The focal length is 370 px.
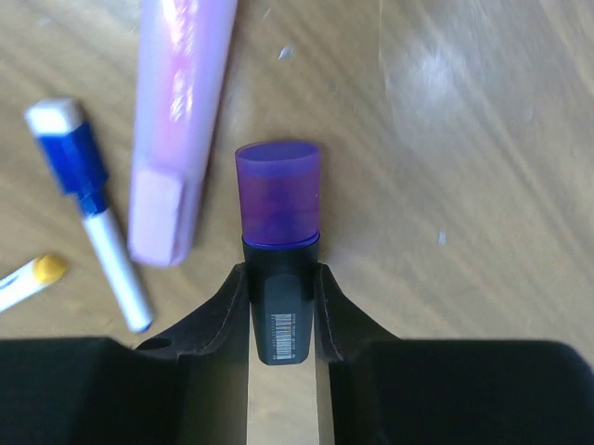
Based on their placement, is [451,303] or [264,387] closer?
[451,303]

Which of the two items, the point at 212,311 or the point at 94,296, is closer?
the point at 212,311

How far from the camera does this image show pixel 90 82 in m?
0.116

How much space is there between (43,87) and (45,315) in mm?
127

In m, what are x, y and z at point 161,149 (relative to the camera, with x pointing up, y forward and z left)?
(0.023, 0.112, 0.043)

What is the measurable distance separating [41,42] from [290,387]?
0.200 m

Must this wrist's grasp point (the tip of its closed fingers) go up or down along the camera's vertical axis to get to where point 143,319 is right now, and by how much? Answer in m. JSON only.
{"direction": "down", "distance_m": 0.026}

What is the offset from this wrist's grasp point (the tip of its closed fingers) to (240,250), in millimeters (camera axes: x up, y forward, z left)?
(8, 6, 19)

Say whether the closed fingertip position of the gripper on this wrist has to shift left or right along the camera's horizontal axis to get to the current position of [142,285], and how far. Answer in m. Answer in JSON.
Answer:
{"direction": "left", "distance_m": 0.068}

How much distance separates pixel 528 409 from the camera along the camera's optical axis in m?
0.029

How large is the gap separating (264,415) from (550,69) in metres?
0.238

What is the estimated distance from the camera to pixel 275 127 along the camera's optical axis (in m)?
0.122

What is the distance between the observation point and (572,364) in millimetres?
31

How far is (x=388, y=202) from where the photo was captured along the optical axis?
0.136 meters

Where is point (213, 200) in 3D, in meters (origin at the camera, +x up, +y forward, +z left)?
(0.009, 0.140, 0.033)

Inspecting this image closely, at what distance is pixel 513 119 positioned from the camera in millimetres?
116

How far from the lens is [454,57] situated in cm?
10.6

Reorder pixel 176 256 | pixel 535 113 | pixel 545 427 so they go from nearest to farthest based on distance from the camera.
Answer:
pixel 545 427 → pixel 535 113 → pixel 176 256

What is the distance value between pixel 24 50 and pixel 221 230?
0.086 m

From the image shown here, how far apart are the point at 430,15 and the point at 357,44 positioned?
0.021 metres

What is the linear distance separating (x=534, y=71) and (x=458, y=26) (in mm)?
28

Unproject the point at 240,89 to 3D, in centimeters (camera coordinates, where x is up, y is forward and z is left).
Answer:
(4.3, 11.5, 1.9)

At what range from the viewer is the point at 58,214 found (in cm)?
14.8

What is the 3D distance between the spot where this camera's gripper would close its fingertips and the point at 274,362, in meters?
0.039

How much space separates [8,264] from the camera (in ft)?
0.548

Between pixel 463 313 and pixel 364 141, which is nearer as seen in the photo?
pixel 364 141

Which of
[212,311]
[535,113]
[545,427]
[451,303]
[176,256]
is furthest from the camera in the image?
[451,303]
